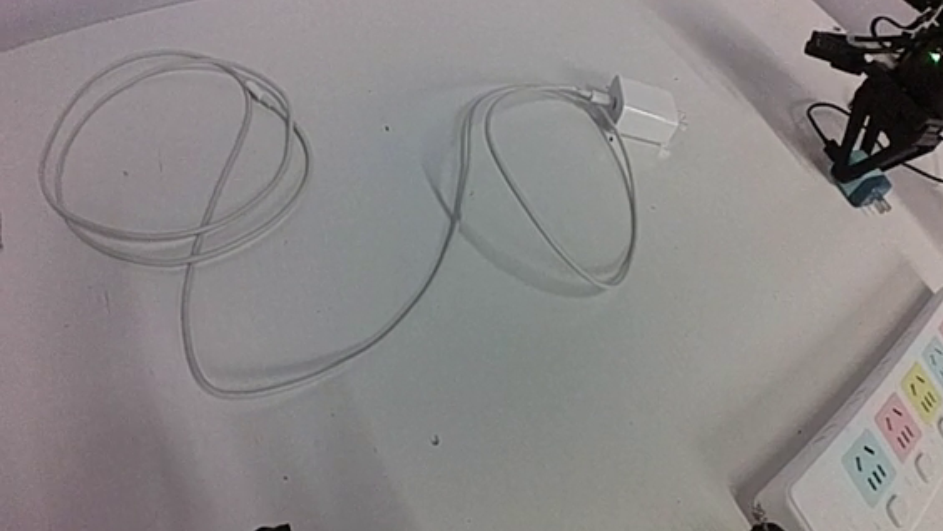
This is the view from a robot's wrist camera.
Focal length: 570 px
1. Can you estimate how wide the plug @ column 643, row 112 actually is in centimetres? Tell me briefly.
About 4.8 centimetres across.
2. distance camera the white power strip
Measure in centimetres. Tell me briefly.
Looks like 23.7 centimetres.
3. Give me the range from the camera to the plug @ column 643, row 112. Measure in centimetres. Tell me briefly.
Depth: 36.4 centimetres.
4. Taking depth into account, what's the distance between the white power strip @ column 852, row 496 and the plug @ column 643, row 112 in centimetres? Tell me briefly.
Approximately 26.7 centimetres.
